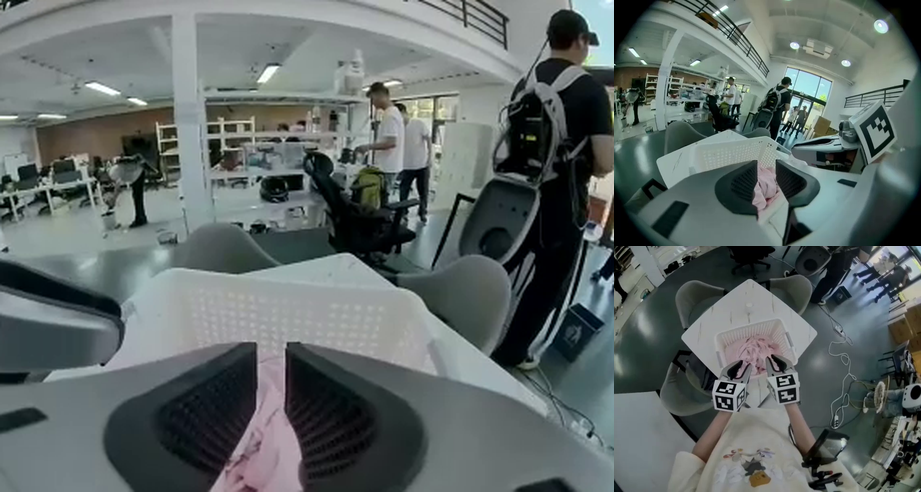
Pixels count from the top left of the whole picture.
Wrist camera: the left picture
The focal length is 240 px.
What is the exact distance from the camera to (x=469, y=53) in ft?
9.004

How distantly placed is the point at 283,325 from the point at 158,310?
0.592 ft

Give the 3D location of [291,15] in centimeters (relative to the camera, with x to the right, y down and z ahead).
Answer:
(-8.9, -237.6, 189.5)

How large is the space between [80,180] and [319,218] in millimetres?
5177

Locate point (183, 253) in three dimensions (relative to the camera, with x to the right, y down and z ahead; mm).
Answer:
(-499, 39, 905)

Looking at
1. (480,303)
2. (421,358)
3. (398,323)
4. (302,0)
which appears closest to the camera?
(421,358)

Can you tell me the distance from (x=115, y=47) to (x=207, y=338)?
4.360 m

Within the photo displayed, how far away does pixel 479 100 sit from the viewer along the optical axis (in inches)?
160.87

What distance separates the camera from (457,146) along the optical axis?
14.496ft

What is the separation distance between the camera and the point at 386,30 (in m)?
2.267

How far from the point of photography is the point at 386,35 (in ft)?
7.688

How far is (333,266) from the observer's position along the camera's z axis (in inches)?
31.60

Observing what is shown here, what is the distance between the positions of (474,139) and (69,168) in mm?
8459

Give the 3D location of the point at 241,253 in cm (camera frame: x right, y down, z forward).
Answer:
(-27.5, 3.6, 99.3)

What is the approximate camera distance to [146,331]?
0.278 meters

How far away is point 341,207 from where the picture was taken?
5.463 feet

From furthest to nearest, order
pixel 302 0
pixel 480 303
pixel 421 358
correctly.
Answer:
pixel 302 0
pixel 480 303
pixel 421 358

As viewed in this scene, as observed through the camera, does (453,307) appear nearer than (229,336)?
No

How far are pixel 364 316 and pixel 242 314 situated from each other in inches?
6.98

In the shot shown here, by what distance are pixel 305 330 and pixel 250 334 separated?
3.40 inches

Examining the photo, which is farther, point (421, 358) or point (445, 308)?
point (445, 308)

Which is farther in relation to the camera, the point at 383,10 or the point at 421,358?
the point at 383,10

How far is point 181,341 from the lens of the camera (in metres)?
0.347
